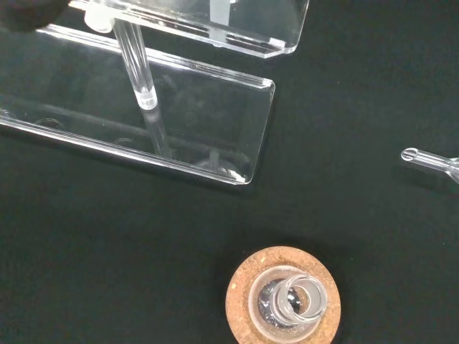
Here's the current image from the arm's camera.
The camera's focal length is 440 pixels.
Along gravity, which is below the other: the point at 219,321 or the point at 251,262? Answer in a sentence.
The one that's lower is the point at 219,321.
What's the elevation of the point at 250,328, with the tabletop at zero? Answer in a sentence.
Measured up from the tabletop, the point at 250,328 is at 0.026 m.
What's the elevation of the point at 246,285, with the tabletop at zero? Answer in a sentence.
The point at 246,285 is 0.027 m above the tabletop.
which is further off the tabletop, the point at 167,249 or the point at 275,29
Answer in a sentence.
The one that's higher is the point at 275,29.
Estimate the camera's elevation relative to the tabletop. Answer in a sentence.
The lens's height over the tabletop is 0.337 m.
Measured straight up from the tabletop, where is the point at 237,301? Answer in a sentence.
The point at 237,301 is 0.025 m above the tabletop.
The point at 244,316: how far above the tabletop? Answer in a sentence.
Relative to the tabletop, the height of the point at 244,316 is 0.026 m.
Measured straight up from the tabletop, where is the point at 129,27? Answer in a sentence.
The point at 129,27 is 0.104 m above the tabletop.
